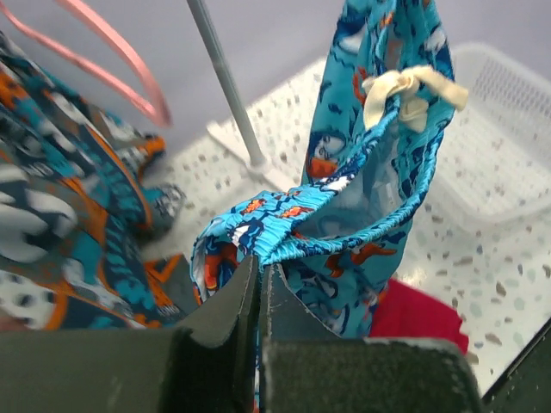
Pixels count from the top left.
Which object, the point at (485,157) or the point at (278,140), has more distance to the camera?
point at (278,140)
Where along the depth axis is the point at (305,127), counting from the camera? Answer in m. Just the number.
0.750
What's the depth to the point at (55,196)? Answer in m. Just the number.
0.337
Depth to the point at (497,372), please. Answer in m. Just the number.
0.428
